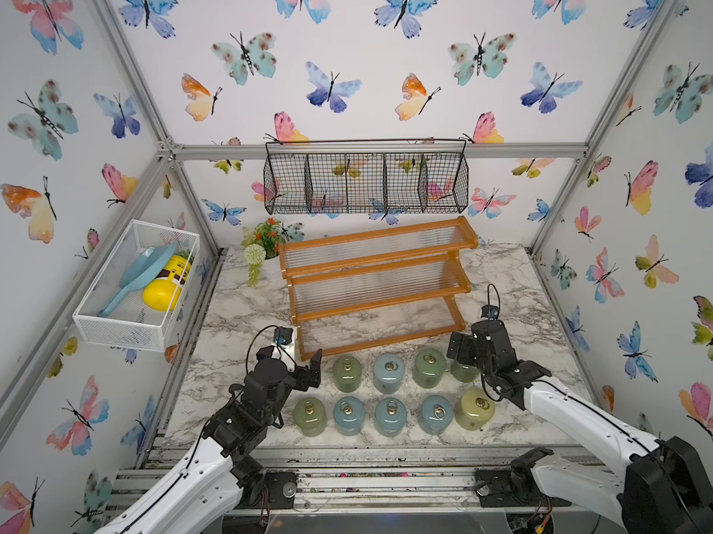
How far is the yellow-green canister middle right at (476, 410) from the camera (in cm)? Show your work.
True span ≈ 7.7 cm
Edge pixels: (461, 404), (492, 415)
Apparent span = √((492 - 461)² + (415 - 404)²) = 33 px
Focal length ≈ 340 px
Distance from the camera = focal length · true span / apparent span = 340 · 7.7 / 33 = 79.3 cm
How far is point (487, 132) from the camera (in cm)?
94.1
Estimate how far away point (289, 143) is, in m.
0.96
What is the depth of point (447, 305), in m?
1.08
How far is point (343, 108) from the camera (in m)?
0.89
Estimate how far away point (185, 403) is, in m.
0.88
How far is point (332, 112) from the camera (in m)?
0.89
